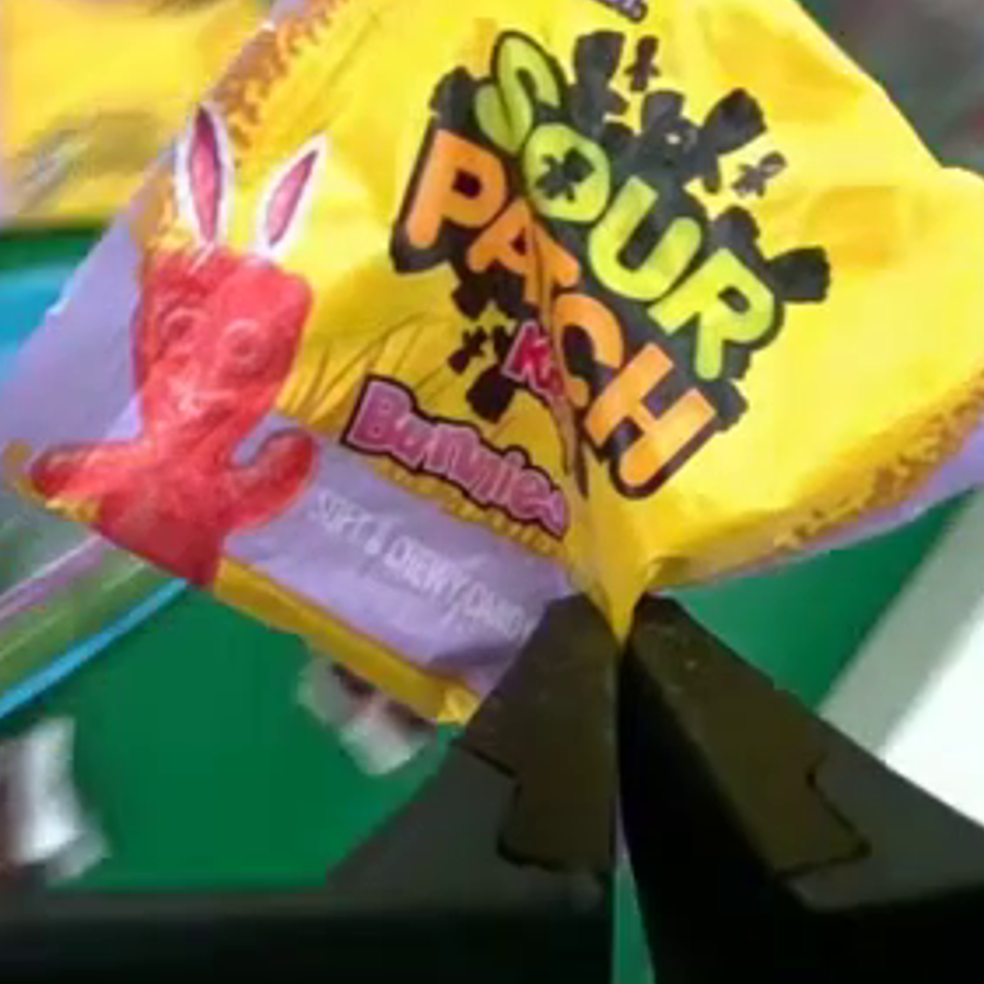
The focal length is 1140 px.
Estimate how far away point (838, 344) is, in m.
0.094
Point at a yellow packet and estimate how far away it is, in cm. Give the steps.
Location: (548, 285)
Edge pixels: (289, 628), (840, 50)
Apparent size = √((840 - 289)² + (628 - 50)²) = 799 px
Physical size ≈ 7.1 cm
Depth = focal length × physical size / apparent size = 1140 × 7.1 / 799 = 10.1 cm
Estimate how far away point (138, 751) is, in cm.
24.5
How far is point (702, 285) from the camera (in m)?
0.096
